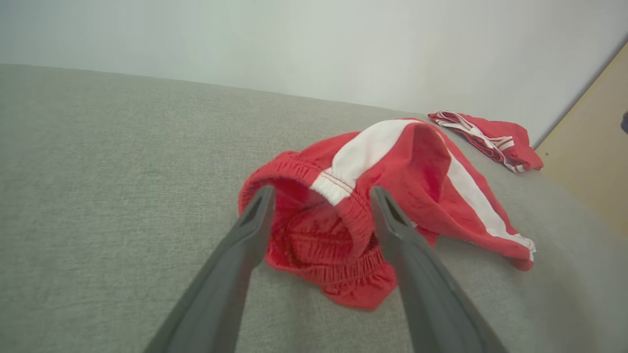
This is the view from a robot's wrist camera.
| the spot at pixel 354,271 depth | 15 cm |
| real distance the spot at pixel 228,45 to the spot at pixel 162,202 | 46 cm |
| which nearer the spot at pixel 228,45 or the spot at pixel 96,156 | the spot at pixel 96,156 |
| point-to-point distance the spot at pixel 354,271–the spot at pixel 392,297 | 4 cm |
| extra camera distance the spot at pixel 529,225 compared to the spot at pixel 127,220 | 14 cm |
| the spot at pixel 162,202 depth estimate | 17 cm |
| the spot at pixel 392,297 depth (from camera) | 17 cm |
